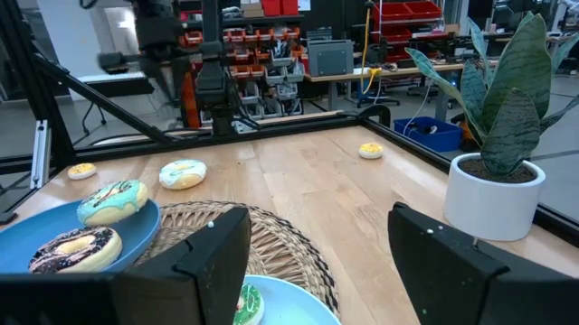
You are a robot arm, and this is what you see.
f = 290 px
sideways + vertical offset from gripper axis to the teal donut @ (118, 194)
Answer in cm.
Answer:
Left: 22.7 centimetres and down: 10.5 centimetres.
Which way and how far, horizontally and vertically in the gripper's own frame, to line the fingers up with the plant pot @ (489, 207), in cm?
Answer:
Right: 21.2 centimetres and down: 10.4 centimetres.
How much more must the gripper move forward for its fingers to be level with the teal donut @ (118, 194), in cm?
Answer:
Roughly 22.9 centimetres.
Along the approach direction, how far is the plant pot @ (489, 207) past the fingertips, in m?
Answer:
Roughly 0.195 metres.
